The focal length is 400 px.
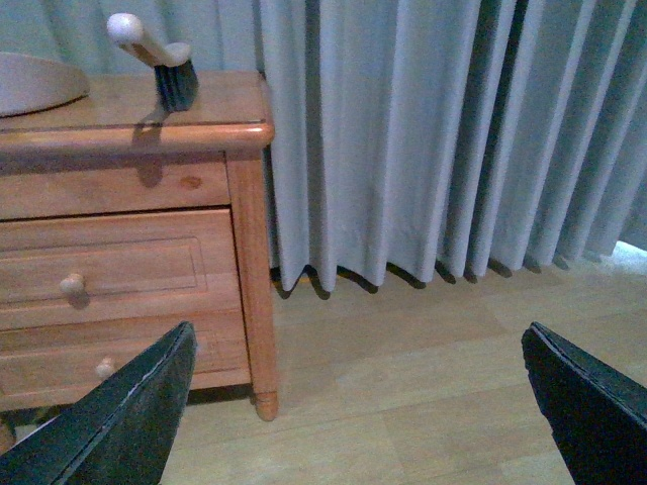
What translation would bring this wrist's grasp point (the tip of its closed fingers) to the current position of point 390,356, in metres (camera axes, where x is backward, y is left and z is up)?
(-0.744, -0.133, -0.206)

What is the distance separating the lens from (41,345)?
1.665ft

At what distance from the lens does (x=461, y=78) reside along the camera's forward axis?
29.42 inches

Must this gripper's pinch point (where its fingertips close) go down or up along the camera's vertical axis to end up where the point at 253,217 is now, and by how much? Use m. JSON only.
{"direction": "up", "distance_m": 0.056}

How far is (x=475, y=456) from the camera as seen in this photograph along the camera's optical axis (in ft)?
2.135

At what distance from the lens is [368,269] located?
0.946 meters

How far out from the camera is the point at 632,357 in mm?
853

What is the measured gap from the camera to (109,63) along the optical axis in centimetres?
67.2

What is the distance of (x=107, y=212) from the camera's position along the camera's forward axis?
44.6 centimetres

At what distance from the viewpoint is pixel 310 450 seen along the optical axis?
2.134ft

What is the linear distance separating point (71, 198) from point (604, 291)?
3.852 ft

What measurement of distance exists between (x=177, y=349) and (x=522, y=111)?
90.3cm

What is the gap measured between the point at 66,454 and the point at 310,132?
77.4 cm

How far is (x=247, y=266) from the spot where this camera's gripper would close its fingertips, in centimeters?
40.2

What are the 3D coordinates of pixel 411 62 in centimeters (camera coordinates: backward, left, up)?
(-74.2, -16.4, 34.4)

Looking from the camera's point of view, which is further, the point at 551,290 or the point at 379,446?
the point at 551,290

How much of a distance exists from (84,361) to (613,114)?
105.7 cm

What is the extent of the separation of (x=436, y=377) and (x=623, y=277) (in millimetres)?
677

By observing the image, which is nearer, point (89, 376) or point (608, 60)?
point (89, 376)

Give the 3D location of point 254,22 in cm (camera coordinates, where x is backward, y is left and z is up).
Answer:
(-70.1, 12.1, 39.5)

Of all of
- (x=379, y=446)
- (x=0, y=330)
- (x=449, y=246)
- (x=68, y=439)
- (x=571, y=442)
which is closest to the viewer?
(x=68, y=439)

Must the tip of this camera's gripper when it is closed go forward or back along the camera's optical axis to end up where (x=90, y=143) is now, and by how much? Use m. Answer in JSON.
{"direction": "forward", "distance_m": 0.291}

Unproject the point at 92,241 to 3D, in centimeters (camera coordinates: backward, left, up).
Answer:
(-44.4, 25.6, 0.6)

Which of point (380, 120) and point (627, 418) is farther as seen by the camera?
point (380, 120)

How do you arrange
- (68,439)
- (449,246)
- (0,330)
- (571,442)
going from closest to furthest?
(68,439), (571,442), (0,330), (449,246)

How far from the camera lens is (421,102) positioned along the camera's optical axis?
30.72 inches

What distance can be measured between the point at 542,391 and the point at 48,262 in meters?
0.510
